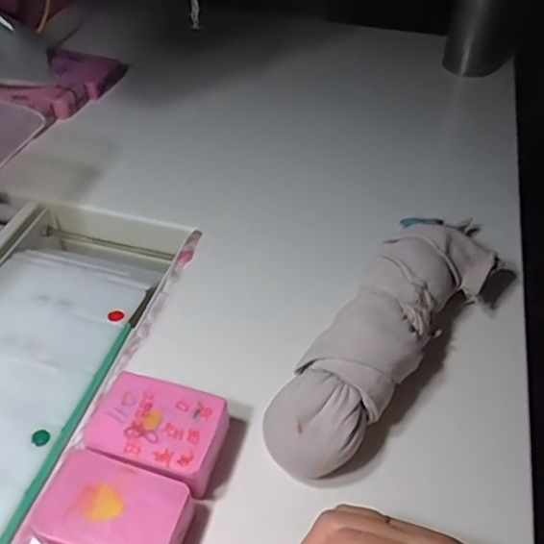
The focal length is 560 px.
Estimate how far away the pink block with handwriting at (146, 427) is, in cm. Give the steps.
Opposite edges: (102, 398), (219, 452)
True size ≈ 7.2 cm
Size in pixels = √((219 - 102)² + (452 - 398)²) = 129 px
Depth = focal length × true size / size in pixels = 560 × 7.2 / 129 = 31.3 cm
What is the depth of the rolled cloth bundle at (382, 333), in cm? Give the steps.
Opposite edges: (470, 221), (279, 465)
True size ≈ 19.7 cm
Size in pixels = √((470 - 279)² + (465 - 221)²) = 310 px
Depth = focal length × true size / size in pixels = 560 × 19.7 / 310 = 35.6 cm
